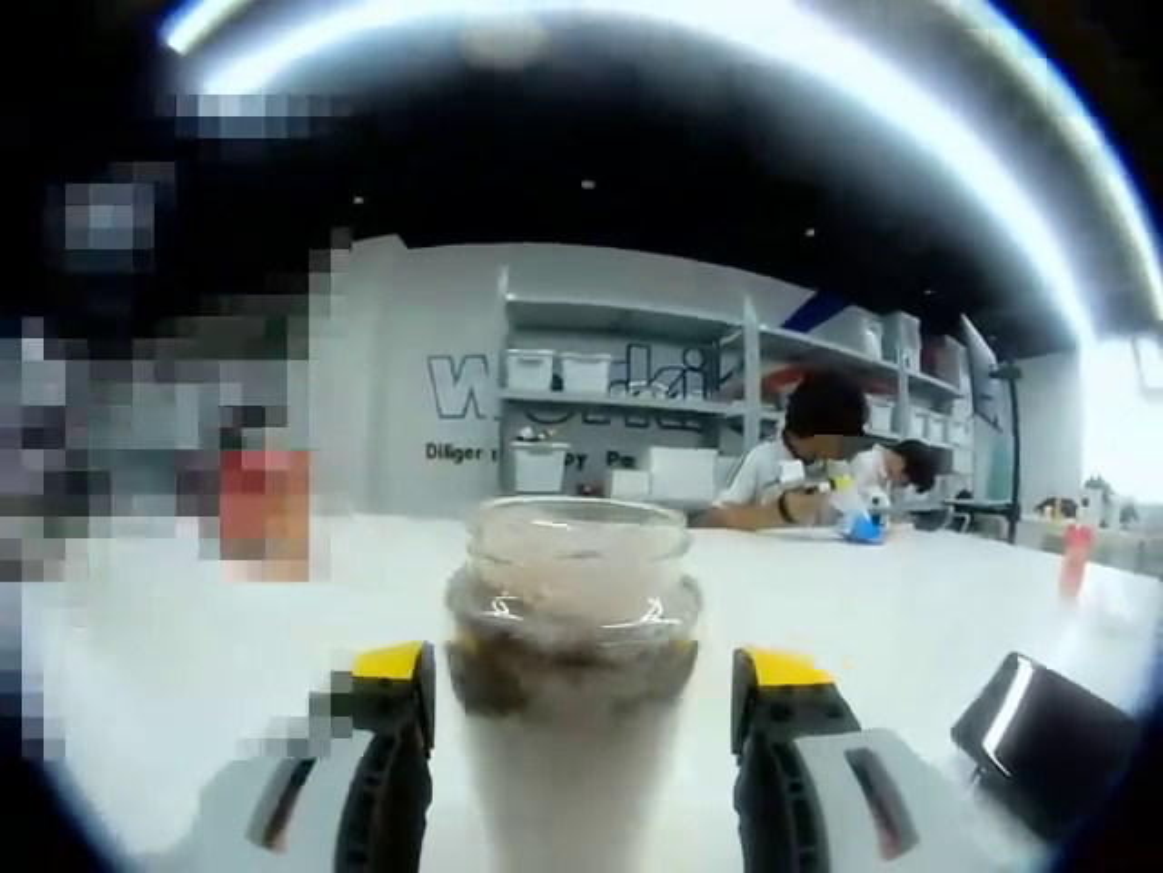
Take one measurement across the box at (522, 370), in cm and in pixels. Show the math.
Physical size: about 26.5 cm
Opposite edges: (506, 370), (553, 370)
Size in the image = 553 - 506 = 47 px
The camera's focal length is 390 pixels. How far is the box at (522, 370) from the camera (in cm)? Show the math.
Depth = focal length * physical size / size in the image = 390 * 26.5 / 47 = 219.9 cm
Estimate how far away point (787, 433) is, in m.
1.114
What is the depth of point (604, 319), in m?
2.336
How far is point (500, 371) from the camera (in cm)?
209.8
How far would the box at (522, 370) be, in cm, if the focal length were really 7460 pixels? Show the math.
Depth = focal length * physical size / size in the image = 7460 * 26.5 / 47 = 4206.2 cm
